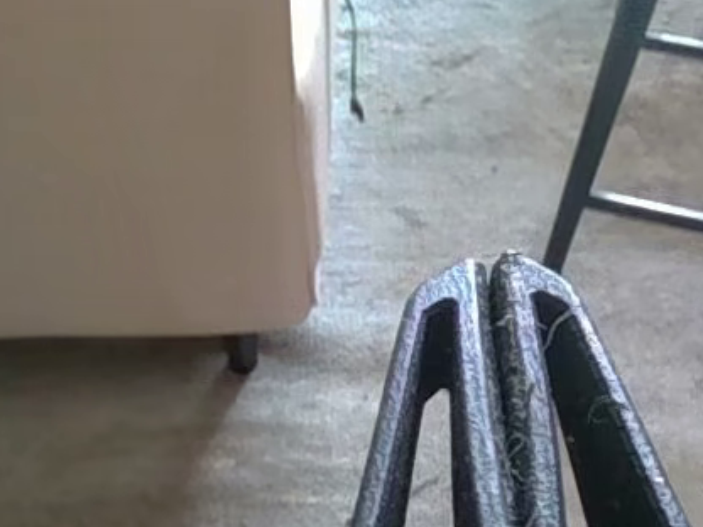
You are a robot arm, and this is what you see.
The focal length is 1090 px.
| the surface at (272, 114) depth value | 92.5 centimeters |
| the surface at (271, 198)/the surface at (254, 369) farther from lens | the surface at (254, 369) |
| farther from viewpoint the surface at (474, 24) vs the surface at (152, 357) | the surface at (474, 24) |
